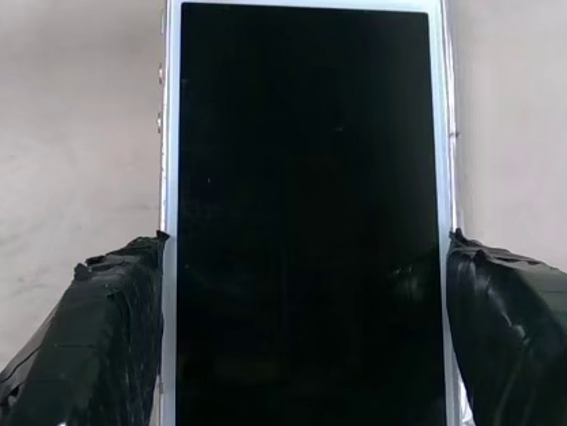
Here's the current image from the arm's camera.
- pixel (556, 176) depth value (inches): 5
- pixel (313, 105) depth estimate (inches): 4
- spatial distance pixel (227, 328) to pixel (556, 176) (inches): 3
- nearest to cam (pixel (21, 272)|pixel (98, 391)): pixel (98, 391)
- pixel (227, 328) depth (inches): 4
- pixel (282, 31) distance from lens (inches): 4
